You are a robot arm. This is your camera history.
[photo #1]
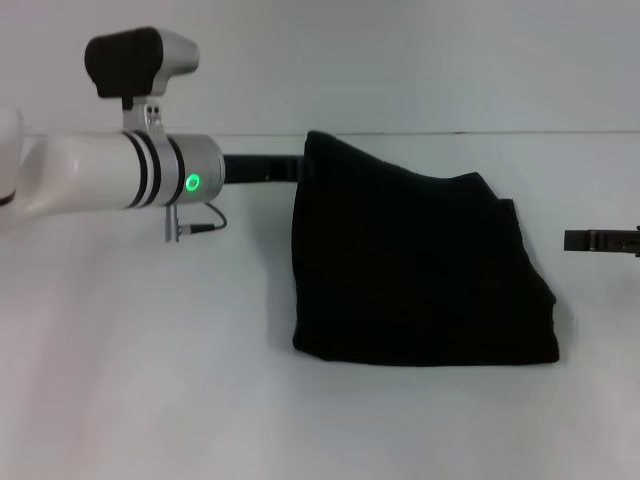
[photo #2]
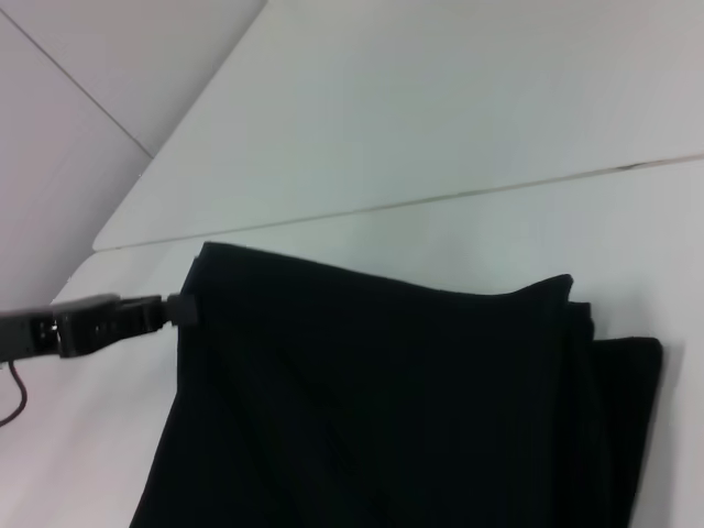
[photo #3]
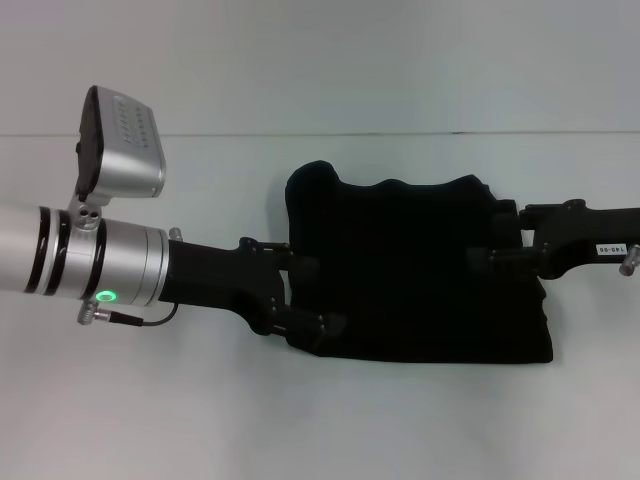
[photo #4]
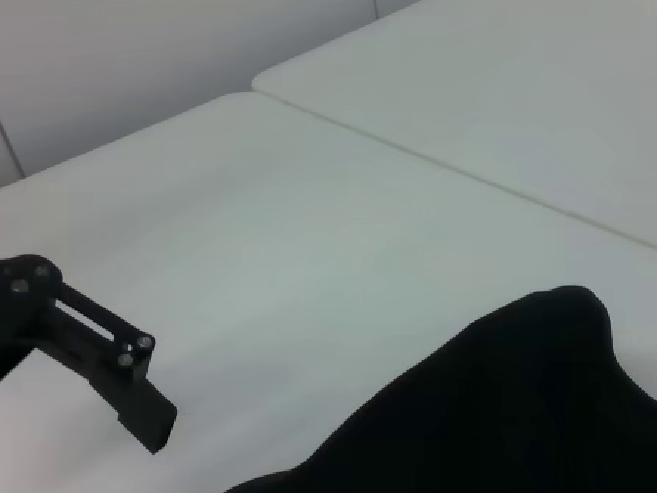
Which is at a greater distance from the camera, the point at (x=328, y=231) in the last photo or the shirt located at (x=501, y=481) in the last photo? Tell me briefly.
The point at (x=328, y=231) in the last photo, by depth.
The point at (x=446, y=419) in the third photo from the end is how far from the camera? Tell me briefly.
The point at (x=446, y=419) in the third photo from the end sits about 0.351 m away.
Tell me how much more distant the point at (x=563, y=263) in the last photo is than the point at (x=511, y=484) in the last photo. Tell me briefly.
Estimated 0.137 m.
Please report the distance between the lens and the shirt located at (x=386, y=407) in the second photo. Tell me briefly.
0.380 m, roughly.
